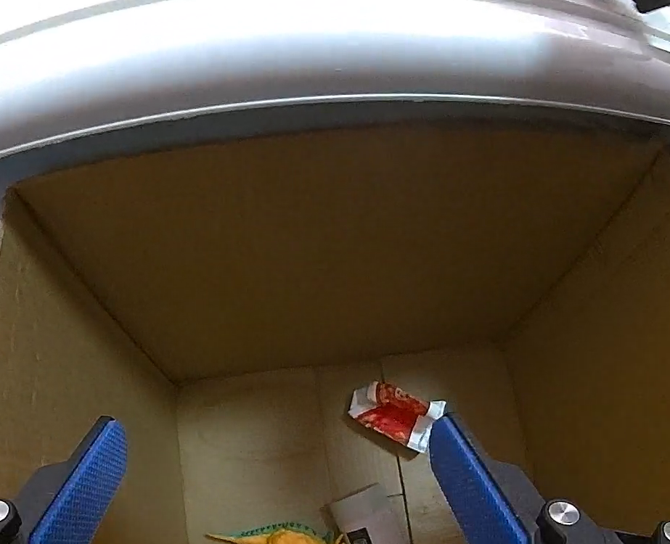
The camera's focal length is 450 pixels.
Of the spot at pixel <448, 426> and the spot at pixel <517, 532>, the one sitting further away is the spot at pixel <448, 426>.
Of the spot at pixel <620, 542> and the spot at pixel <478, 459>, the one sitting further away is the spot at pixel <478, 459>.
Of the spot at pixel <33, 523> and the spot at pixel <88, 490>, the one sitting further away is the spot at pixel <88, 490>.
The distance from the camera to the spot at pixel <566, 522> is 6.7 cm.
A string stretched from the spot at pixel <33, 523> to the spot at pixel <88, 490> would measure 2.3 cm.
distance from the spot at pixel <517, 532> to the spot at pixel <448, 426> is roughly 4.0 cm
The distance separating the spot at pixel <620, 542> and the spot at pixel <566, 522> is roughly 1.7 cm.
